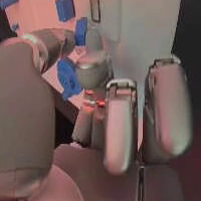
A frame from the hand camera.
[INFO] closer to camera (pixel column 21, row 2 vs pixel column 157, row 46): pixel column 157, row 46
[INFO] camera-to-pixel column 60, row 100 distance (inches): 14.6
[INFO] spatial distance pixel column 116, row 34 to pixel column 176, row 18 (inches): 2.3
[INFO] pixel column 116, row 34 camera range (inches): 5.1
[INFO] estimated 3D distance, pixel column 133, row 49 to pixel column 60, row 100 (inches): 11.1
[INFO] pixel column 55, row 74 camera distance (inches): 11.2
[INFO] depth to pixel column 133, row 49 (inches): 5.2
